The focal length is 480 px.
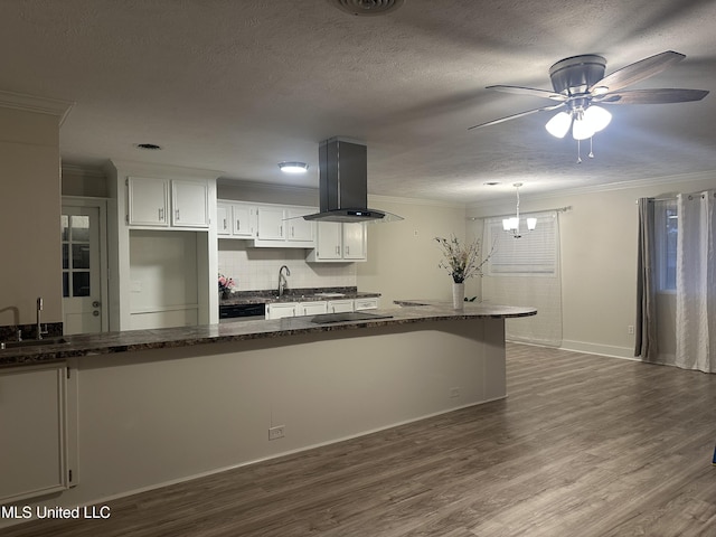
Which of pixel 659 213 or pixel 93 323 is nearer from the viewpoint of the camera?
pixel 93 323

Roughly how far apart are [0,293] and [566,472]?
148 inches

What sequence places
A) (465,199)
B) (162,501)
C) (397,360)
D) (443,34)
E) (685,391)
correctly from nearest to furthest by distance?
1. (443,34)
2. (162,501)
3. (397,360)
4. (685,391)
5. (465,199)

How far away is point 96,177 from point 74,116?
2163 mm

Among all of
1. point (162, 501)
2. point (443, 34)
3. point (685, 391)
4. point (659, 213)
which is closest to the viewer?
point (443, 34)

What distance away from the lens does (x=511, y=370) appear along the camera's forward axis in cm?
601

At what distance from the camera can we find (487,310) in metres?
4.69

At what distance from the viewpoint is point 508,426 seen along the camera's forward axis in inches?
157

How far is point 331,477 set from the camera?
10.1ft

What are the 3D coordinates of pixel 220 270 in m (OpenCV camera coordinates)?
(-1.79, 0.02, 6.27)

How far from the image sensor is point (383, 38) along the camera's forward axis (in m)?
2.29

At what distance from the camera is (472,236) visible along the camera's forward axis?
884cm

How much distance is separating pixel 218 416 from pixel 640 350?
18.5 feet

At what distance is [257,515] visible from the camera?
104 inches

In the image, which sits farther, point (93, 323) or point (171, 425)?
point (93, 323)

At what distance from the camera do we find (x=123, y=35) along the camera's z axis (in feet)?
7.29

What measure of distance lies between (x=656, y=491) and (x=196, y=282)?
195 inches

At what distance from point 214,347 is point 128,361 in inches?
20.2

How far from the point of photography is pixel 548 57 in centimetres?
251

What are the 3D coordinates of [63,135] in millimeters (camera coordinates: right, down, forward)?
(-2434, -1094, 3965)

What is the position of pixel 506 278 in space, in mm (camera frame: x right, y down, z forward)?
(2546, 163, 8250)

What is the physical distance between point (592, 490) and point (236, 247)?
4899mm

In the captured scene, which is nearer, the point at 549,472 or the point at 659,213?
the point at 549,472
